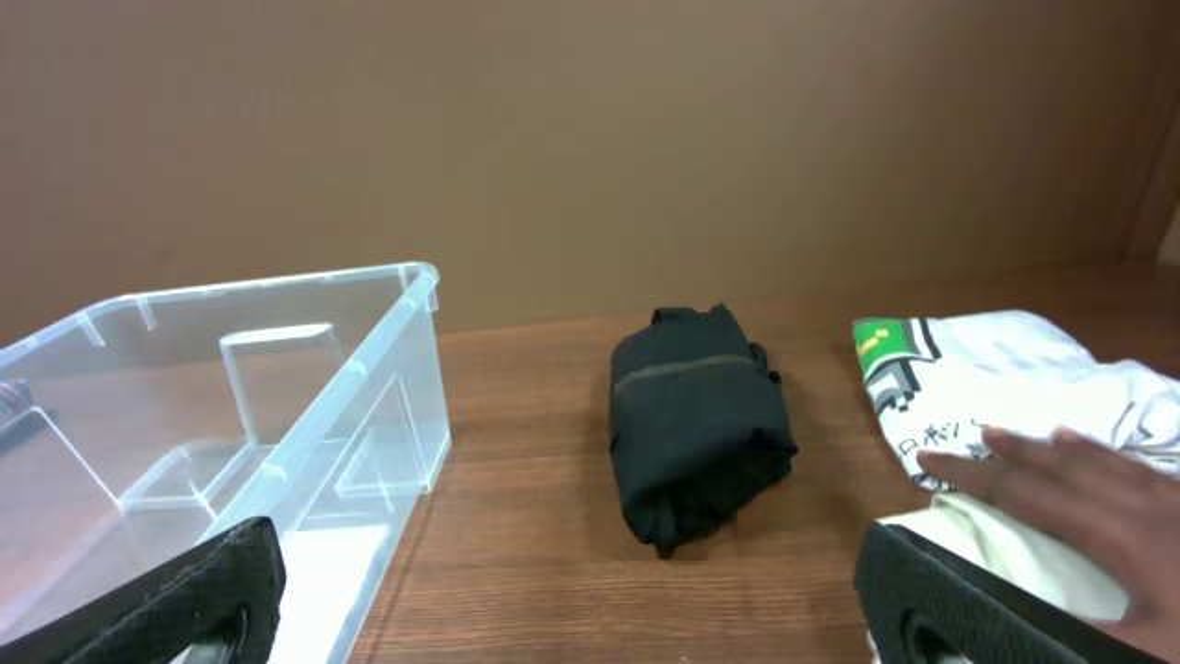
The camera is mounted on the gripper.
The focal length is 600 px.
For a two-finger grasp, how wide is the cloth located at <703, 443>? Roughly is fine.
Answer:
The real-world width of the cloth located at <703, 443> is close to 104 mm.
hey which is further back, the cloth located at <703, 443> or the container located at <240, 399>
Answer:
Between the container located at <240, 399> and the cloth located at <703, 443>, the one that lies farther from the camera is the container.
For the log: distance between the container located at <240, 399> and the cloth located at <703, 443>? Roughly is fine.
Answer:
The real-world distance between the container located at <240, 399> and the cloth located at <703, 443> is approximately 364 mm.
